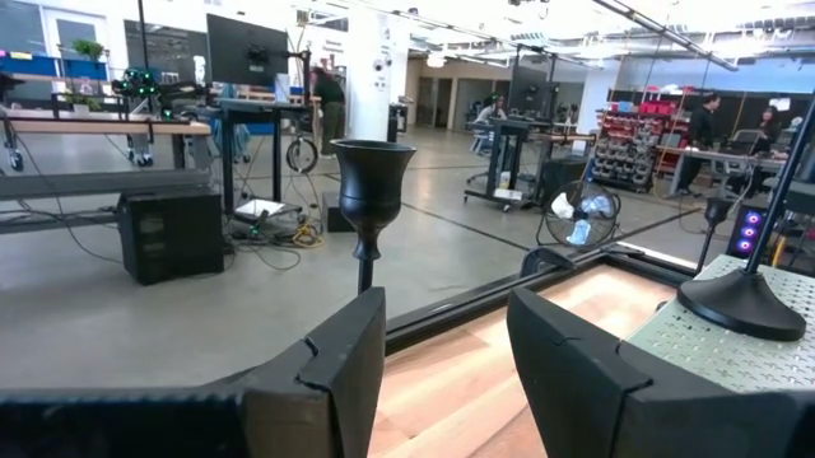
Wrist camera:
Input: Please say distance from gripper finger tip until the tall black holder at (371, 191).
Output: Distance is 5.5 centimeters.
